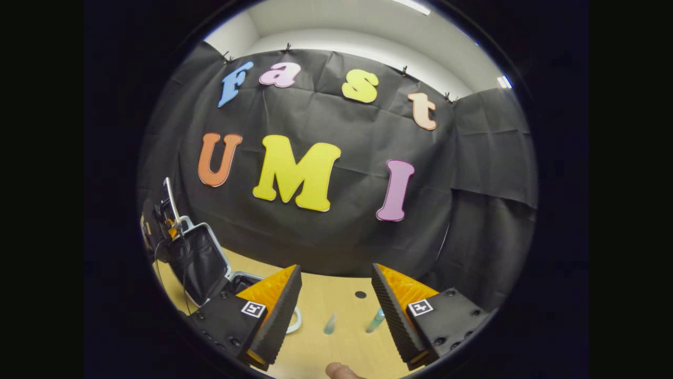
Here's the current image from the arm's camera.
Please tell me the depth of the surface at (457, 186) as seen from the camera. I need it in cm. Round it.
79
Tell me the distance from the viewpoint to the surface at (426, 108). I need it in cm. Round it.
79
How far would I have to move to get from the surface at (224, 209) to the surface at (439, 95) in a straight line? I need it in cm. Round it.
162
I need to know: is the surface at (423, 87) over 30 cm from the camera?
yes
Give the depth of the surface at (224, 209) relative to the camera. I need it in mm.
685
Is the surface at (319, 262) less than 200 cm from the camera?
yes
